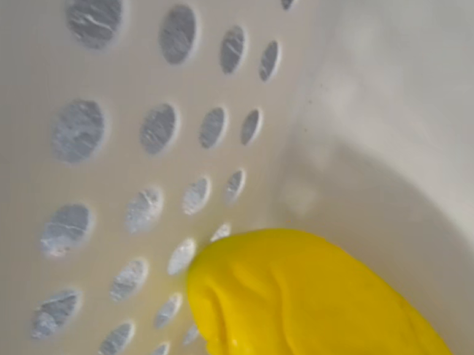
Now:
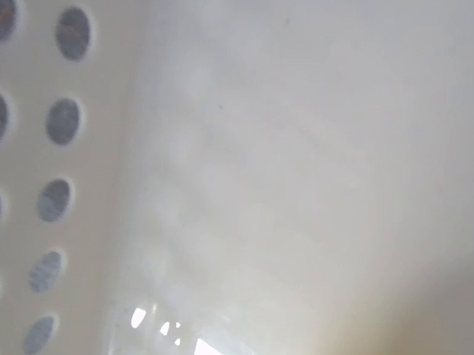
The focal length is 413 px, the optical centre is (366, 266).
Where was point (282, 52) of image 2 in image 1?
out of view
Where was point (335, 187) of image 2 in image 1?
out of view
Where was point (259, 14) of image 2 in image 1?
out of view
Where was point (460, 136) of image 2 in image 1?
out of view
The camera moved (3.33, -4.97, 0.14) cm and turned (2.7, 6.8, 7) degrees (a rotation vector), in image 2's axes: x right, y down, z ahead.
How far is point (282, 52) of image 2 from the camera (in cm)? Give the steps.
In image 1: out of view, so can't triangulate
Depth by eye ≈ 8.9 cm
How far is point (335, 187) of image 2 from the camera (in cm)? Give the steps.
In image 1: out of view, so can't triangulate
Depth by eye ≈ 9.6 cm
